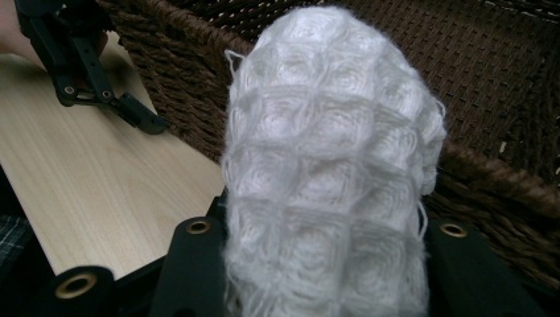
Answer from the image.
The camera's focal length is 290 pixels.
Depth to the spot at pixel (532, 87), please. [cm] Roughly is fine. Just the number.
Answer:
27
camera to the spot at pixel (502, 201) distance pls
[cm] Roughly is fine. Just the number.
Answer:
9
Tell me the distance from the camera to the spot at pixel (477, 82). [cm] Roughly is fine. Just the number.
Answer:
28
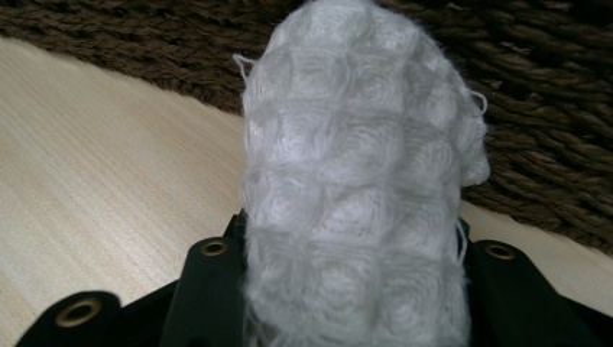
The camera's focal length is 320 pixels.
Depth to the spot at pixel (197, 18), please. [cm] Roughly is fine. Just the number.
Answer:
9
camera to the spot at pixel (398, 211) distance pls
[cm] Roughly is fine. Just the number.
Answer:
6
Tell me the distance from the camera to the spot at pixel (448, 271). [cm] Roughly is fine. Just the number.
Answer:
6
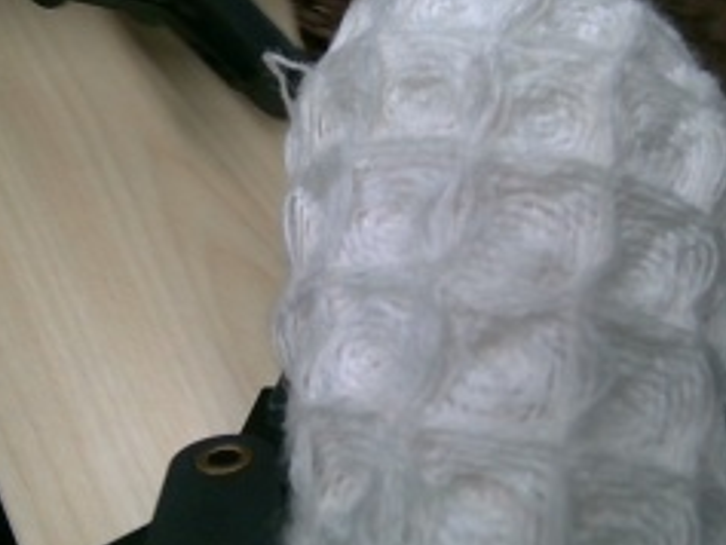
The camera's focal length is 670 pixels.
Depth to the spot at pixel (721, 405), please. [cm] Roughly is fine. Just the number.
Answer:
6
camera to the spot at pixel (32, 319) distance pls
[cm] Roughly is fine. Just the number.
Answer:
17
Tell me the distance from the camera to the spot at pixel (90, 326). [cm] Roughly is fine. Just the number.
Answer:
17
